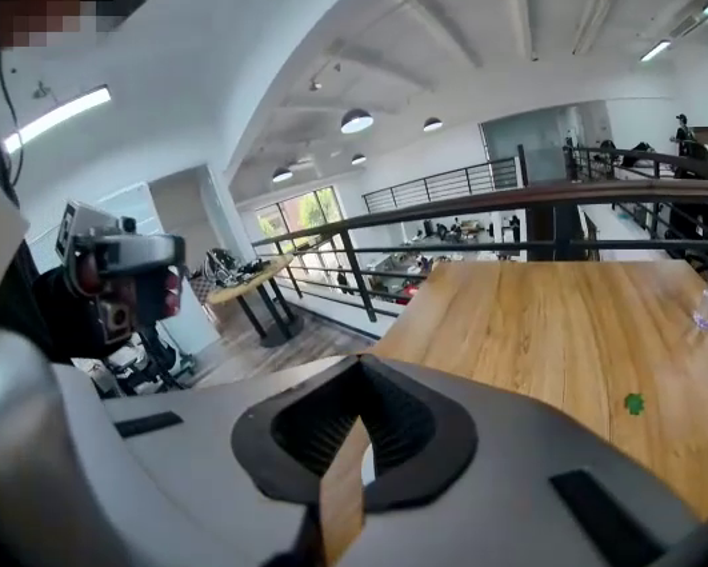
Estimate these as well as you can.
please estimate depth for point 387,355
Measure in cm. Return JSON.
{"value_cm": 49}
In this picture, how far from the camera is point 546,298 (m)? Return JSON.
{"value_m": 0.42}
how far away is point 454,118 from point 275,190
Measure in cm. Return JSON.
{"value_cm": 504}
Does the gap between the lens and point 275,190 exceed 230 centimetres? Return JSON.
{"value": true}
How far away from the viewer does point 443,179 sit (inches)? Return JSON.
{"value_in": 195}
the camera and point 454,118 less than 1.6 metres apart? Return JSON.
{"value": false}
